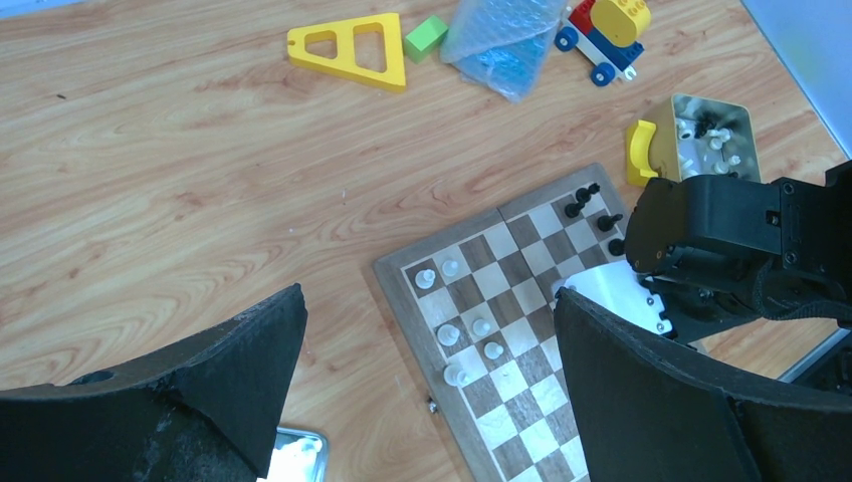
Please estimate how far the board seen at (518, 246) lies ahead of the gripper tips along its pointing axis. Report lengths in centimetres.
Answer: 20.1 cm
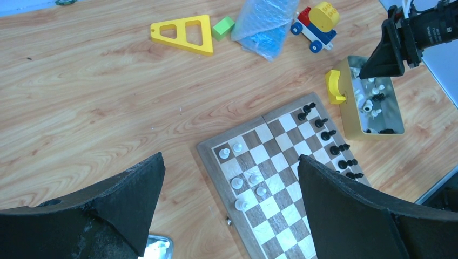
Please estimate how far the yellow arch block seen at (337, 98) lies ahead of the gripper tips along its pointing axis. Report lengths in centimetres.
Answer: 30.5 cm
